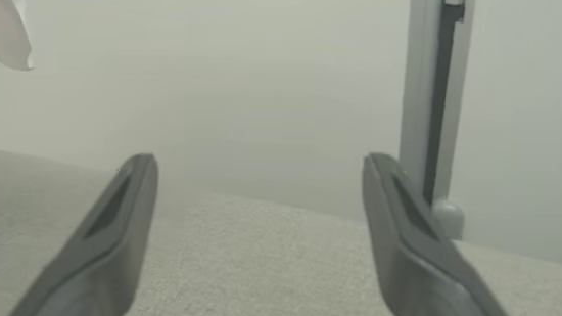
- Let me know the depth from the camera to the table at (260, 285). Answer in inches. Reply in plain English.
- The image puts the table at (260, 285) at a depth of 11.9 in.
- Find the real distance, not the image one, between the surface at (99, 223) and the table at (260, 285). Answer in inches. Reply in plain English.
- The distance from the surface at (99, 223) to the table at (260, 285) is 8.9 in.
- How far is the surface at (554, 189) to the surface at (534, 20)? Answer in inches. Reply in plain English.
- The segment joining the surface at (554, 189) and the surface at (534, 20) has a length of 7.7 in.
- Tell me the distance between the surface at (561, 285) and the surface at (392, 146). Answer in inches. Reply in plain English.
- Going straight from the surface at (561, 285) to the surface at (392, 146) covers 14.0 in.
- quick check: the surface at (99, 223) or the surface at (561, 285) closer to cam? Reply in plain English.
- Looking at the surface at (99, 223) and the surface at (561, 285), what sits nearer the lens is the surface at (99, 223).
